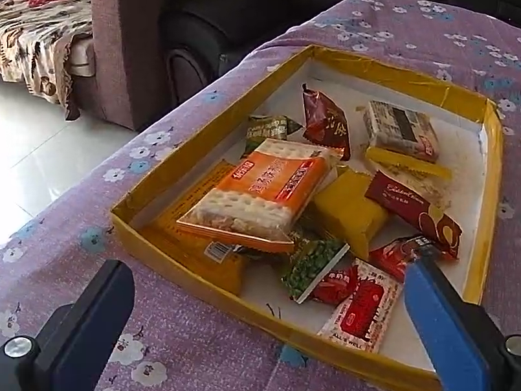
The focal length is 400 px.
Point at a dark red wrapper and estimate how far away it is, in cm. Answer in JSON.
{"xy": [325, 121], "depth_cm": 34.5}
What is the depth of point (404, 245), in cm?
26.6
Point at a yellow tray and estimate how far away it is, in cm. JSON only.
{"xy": [466, 121], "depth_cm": 40.1}
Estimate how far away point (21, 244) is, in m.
0.26
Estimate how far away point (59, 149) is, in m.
1.56
